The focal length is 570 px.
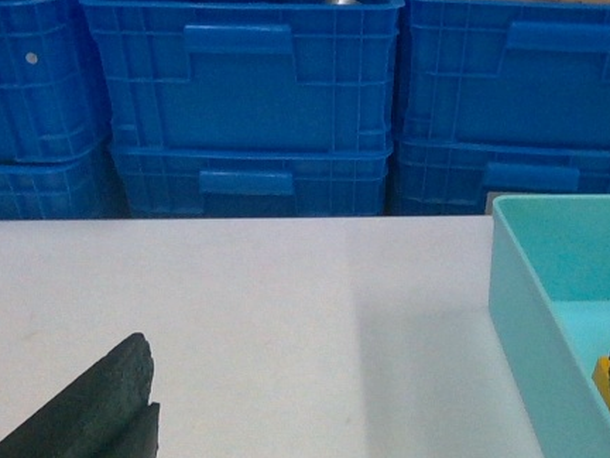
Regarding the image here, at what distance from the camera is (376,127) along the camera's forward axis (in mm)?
607

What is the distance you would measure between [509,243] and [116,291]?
33.3 cm

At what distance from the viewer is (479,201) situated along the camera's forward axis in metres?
0.67

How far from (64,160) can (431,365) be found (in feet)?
1.38

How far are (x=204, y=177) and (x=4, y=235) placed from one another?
20.6cm

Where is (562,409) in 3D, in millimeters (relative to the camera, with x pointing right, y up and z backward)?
(142, -99, -308)

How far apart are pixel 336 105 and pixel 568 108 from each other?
255mm

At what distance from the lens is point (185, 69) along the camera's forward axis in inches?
22.91

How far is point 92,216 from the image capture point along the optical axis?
65.5 cm

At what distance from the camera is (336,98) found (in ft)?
1.93

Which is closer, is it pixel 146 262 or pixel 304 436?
pixel 304 436

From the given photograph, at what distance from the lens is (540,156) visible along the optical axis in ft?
2.07

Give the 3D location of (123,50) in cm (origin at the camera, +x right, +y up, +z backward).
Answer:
(-18.0, 17.8, -57.4)

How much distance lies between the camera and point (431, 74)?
60.5 centimetres

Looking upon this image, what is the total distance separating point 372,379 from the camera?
41.3 centimetres

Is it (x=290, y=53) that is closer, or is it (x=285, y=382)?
(x=285, y=382)

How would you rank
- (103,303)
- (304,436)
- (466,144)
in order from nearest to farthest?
(304,436), (103,303), (466,144)

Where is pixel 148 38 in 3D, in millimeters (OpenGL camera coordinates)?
(-153, 187, -566)

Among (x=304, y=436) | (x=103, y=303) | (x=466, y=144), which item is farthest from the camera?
(x=466, y=144)

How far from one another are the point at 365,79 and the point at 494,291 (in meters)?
0.26

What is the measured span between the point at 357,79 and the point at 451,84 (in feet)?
0.36

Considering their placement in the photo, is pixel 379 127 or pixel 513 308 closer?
pixel 513 308

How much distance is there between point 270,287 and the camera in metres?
0.51
